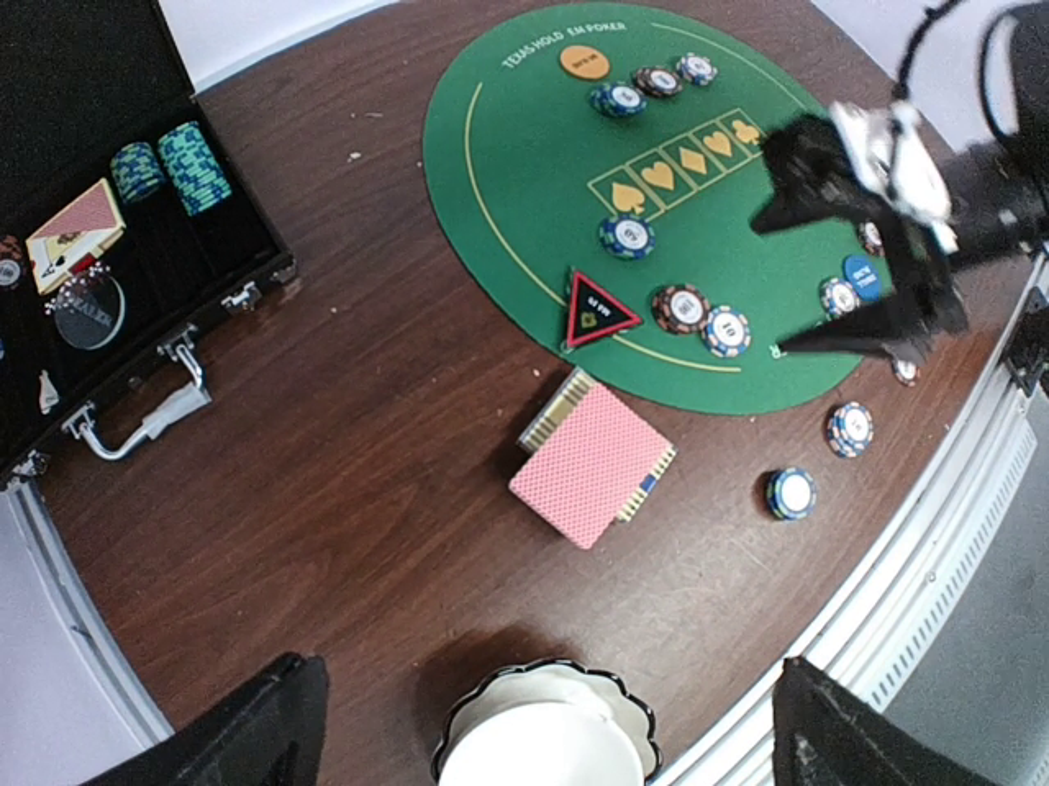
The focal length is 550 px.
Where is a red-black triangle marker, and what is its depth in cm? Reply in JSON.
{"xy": [599, 315], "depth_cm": 39.4}
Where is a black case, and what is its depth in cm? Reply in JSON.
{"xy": [100, 107], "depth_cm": 30.5}
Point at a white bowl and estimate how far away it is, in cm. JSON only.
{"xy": [551, 744], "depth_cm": 26.1}
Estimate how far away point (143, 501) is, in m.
0.315
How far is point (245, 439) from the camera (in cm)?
34.0
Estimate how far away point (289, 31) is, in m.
0.425
